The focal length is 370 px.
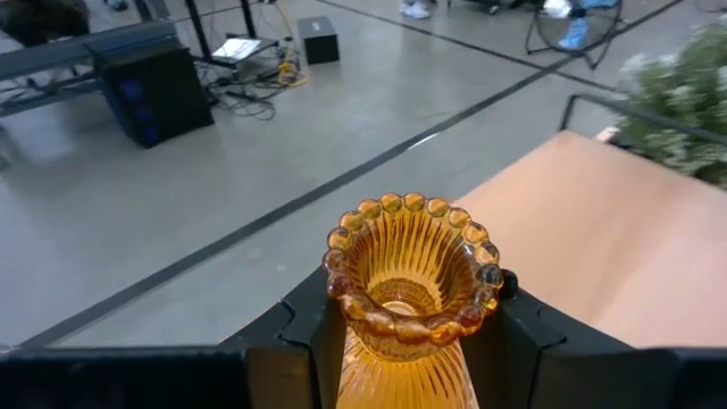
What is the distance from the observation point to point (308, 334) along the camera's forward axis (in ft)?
0.21

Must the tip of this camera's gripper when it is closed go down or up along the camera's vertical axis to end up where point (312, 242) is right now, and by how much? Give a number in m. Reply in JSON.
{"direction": "down", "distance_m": 0.129}

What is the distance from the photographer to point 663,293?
201mm

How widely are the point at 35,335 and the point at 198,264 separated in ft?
1.92

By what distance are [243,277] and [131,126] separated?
4.212 feet

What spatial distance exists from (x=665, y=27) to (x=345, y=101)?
3.08 meters

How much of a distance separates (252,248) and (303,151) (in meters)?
0.73

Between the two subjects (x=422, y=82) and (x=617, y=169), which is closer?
(x=617, y=169)

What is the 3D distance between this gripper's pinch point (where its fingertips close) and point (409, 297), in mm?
8

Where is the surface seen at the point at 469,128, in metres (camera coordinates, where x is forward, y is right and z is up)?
(2.205, 0.618, 0.475)

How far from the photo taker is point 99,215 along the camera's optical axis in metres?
1.77

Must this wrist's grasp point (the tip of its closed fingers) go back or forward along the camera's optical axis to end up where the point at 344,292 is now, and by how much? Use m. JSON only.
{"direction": "back", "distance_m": 0.029}

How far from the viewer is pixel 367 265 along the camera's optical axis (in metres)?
0.10

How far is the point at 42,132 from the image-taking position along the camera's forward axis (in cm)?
238.1

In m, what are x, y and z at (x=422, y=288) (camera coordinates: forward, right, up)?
(0.108, 0.016, -0.023)

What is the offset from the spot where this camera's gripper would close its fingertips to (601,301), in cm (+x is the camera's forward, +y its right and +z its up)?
(9.1, 11.9, -3.2)

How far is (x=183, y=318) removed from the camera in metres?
1.34

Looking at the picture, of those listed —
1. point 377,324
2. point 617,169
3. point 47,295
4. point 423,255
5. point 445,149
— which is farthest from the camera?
point 445,149

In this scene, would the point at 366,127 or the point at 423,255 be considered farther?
the point at 366,127

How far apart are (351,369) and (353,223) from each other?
0.05m

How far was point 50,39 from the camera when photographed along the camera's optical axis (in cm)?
229.2

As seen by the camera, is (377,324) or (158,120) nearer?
(377,324)

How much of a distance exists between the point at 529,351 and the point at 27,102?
2.96 metres

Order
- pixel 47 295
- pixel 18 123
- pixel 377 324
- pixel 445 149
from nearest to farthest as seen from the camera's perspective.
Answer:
pixel 377 324, pixel 47 295, pixel 445 149, pixel 18 123

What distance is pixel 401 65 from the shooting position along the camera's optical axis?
9.566 feet

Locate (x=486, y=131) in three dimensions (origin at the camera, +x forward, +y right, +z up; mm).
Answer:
(2175, 711, 456)

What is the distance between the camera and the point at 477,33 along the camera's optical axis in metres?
3.38
